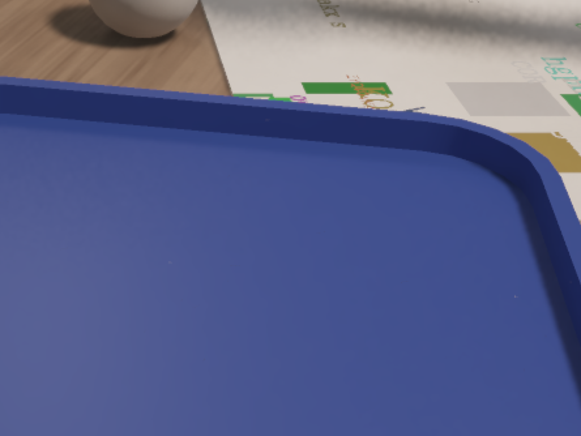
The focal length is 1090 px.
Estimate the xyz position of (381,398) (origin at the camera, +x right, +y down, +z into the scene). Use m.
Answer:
(0.025, 0.050, 0.306)

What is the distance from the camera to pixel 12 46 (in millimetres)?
510

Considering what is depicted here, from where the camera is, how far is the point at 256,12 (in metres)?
0.570

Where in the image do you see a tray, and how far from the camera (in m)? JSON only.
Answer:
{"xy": [154, 354], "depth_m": 0.312}

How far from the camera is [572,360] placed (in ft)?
1.087

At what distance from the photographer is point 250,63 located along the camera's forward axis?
0.511 meters

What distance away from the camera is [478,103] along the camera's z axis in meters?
0.495

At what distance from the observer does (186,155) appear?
419mm

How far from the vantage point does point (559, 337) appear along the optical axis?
1.118 feet

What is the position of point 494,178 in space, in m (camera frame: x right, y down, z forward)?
(0.078, -0.015, 0.428)

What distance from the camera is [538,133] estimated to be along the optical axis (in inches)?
18.63
